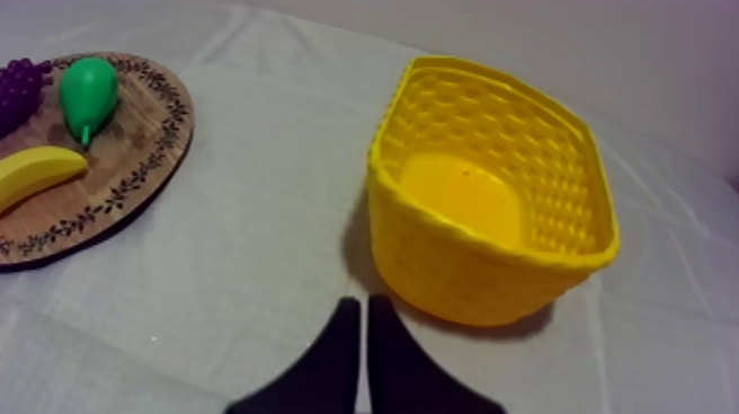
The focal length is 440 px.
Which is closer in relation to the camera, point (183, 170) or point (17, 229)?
point (17, 229)

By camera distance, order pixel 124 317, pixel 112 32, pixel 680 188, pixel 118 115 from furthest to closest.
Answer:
pixel 680 188, pixel 112 32, pixel 118 115, pixel 124 317

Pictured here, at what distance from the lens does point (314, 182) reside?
0.38m

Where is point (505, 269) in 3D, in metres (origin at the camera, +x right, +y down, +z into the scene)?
(0.078, 0.036, 0.242)

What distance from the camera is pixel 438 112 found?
0.41 metres

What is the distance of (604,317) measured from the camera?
351 mm

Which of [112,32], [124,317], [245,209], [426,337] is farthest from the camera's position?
[112,32]

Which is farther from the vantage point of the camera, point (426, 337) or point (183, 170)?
point (183, 170)

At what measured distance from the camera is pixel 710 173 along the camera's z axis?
0.66 m

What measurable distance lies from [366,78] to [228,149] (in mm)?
216

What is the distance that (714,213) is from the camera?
55.5cm

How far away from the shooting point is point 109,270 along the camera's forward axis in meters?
0.27

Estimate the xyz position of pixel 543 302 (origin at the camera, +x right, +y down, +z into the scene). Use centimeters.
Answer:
(12.0, 6.6, 28.1)

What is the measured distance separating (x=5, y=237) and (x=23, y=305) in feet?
0.21

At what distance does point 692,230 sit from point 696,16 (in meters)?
0.34

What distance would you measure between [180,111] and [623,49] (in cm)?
62.4

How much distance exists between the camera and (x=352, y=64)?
0.54 m

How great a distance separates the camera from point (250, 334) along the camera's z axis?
0.889ft

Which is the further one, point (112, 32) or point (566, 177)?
point (112, 32)

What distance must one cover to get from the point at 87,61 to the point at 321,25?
355 mm

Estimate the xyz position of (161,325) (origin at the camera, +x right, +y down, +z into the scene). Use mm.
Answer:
(-137, 77, 257)

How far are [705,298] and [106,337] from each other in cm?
60.2

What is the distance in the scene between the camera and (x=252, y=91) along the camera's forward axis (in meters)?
0.45
